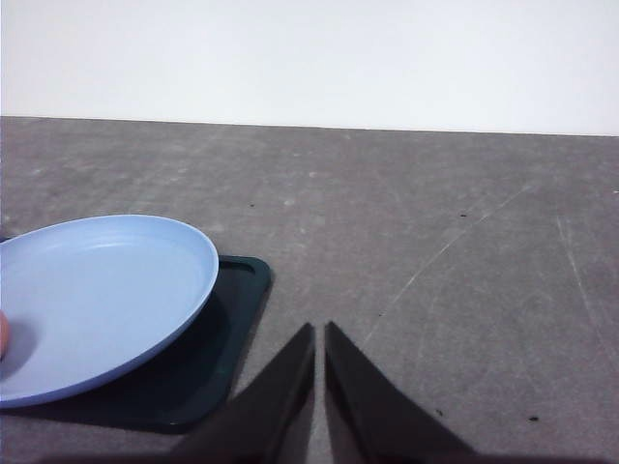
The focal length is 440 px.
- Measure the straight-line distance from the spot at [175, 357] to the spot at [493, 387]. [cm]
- Approx. 20.0 centimeters.
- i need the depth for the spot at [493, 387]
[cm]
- Approx. 26.9 centimeters.
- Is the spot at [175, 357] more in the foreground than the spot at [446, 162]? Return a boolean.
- True
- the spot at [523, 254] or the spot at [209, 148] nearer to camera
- The spot at [523, 254].
